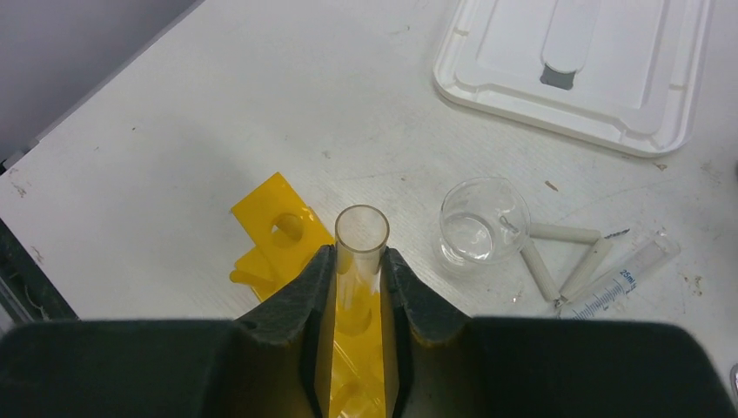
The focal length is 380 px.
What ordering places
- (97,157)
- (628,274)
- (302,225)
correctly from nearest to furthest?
(302,225), (628,274), (97,157)

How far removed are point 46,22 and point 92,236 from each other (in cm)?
20.7

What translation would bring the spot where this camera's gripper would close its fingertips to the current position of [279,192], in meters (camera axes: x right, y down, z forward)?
(-0.050, -0.028, 0.084)

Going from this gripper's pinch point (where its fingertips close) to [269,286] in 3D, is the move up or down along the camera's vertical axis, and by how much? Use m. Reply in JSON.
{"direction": "down", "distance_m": 0.044}

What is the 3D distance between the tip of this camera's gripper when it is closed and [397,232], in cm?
16.6

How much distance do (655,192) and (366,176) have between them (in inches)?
9.41

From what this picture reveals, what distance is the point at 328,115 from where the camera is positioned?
1.150 ft

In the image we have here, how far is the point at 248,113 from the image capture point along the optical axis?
0.358m

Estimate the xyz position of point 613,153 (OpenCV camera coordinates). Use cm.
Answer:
(21.0, -4.7, 31.9)

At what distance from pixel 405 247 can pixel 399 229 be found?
0.016 metres

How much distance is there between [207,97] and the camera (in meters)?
0.367

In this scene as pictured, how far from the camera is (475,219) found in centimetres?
31.1

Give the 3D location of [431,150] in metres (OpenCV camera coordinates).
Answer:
(0.057, -0.051, 0.333)

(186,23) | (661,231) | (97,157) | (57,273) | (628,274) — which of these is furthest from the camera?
(186,23)

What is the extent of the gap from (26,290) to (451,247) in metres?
0.375

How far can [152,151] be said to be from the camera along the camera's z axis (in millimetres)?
354

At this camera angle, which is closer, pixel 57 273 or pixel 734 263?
pixel 734 263

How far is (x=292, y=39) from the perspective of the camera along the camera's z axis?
0.379 m

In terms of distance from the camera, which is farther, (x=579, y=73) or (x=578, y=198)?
(x=579, y=73)

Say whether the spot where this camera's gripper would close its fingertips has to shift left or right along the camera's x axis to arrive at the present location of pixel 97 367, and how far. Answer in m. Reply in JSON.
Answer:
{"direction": "left", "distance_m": 0.019}

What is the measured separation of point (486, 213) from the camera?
0.311 metres

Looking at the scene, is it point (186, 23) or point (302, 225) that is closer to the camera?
point (302, 225)

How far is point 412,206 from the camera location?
31.9cm

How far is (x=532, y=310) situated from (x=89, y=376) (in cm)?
30.5

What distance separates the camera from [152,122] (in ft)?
1.193

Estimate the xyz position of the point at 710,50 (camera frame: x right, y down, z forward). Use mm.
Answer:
(313, -144, 339)

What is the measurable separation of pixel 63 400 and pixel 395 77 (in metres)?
0.359
